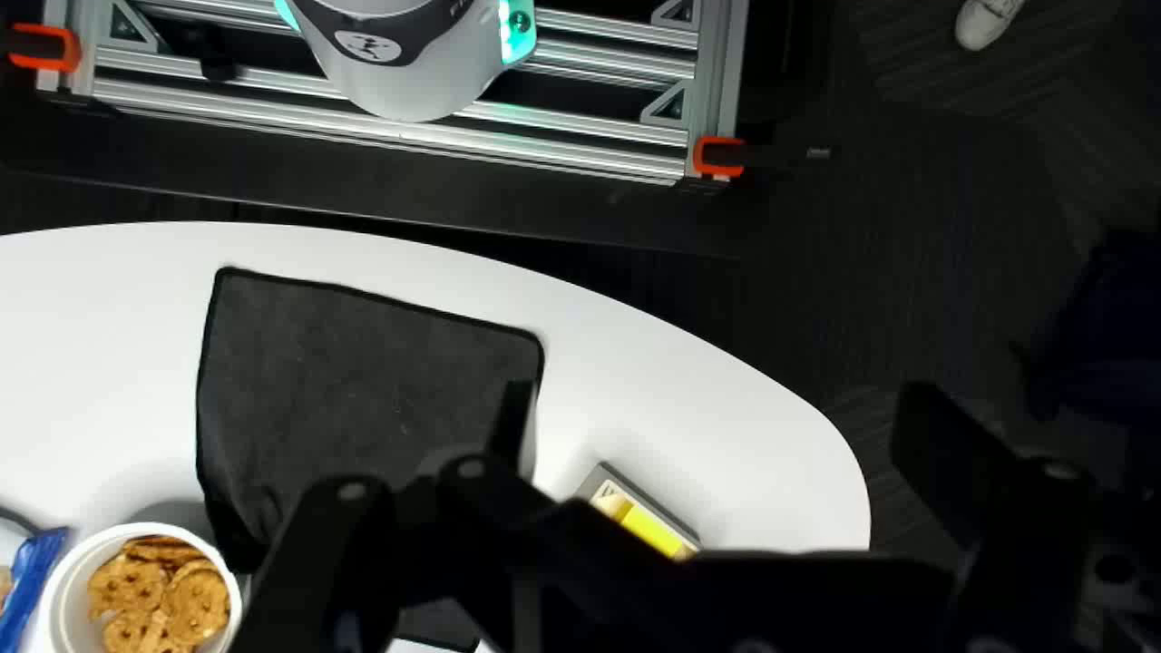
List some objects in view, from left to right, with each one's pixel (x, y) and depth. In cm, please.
- orange black clamp: [33, 46], 46.0 cm
- blue plastic snack bag: [34, 559], 57.1 cm
- white bowl: [57, 618], 55.0 cm
- black cloth: [300, 383], 61.7 cm
- aluminum frame: [695, 76], 52.9 cm
- orange black clamp: [730, 158], 51.7 cm

